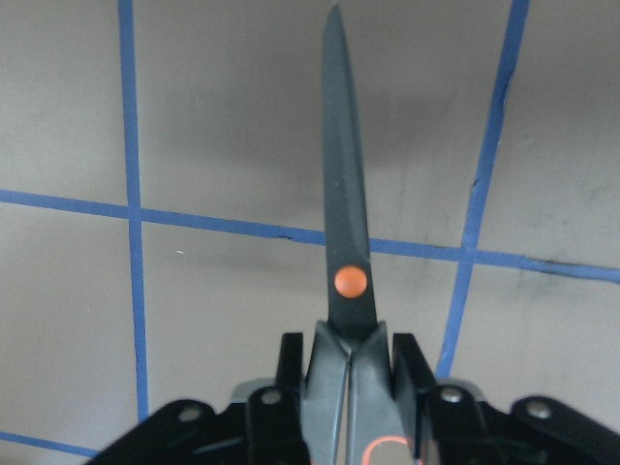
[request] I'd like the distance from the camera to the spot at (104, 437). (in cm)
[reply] approximately 40.0 cm
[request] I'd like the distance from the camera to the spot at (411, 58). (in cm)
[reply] approximately 27.3 cm
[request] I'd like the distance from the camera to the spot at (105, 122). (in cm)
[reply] approximately 31.0 cm
